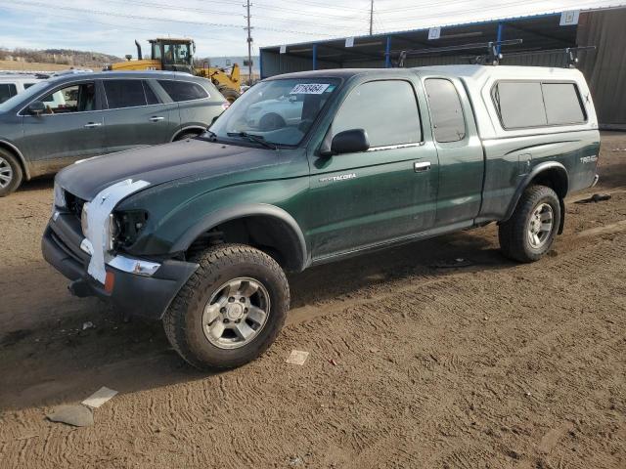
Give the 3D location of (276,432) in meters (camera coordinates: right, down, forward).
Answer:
(-0.20, 1.07, 2.75)

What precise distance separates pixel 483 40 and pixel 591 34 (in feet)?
17.9

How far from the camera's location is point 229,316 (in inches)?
130

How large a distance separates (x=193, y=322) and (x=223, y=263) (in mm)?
400

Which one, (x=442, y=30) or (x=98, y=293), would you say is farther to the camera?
(x=442, y=30)

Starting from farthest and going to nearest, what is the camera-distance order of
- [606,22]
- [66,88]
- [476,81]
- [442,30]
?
1. [442,30]
2. [606,22]
3. [66,88]
4. [476,81]

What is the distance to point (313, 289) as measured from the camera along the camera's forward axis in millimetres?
4625

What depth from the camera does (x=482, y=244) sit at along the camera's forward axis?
593 cm

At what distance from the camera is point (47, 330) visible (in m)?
3.78

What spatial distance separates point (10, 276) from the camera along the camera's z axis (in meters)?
4.75

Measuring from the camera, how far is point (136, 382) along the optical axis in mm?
3203

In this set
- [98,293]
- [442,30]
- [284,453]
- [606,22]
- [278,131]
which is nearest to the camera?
[284,453]

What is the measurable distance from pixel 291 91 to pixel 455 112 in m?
1.43

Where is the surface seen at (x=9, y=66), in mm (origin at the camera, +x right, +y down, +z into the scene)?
(-24063, -13291, 40469)

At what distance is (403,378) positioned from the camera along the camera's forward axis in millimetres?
3230

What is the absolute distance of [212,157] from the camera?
141 inches

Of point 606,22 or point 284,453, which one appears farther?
point 606,22

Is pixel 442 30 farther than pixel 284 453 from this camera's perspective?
Yes

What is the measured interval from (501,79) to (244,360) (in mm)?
3554

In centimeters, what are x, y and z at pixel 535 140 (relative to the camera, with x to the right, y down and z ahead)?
(217, -92, 498)

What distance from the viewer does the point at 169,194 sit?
3049 mm

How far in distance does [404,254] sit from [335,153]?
7.35 ft

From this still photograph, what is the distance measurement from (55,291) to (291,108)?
2.58 metres
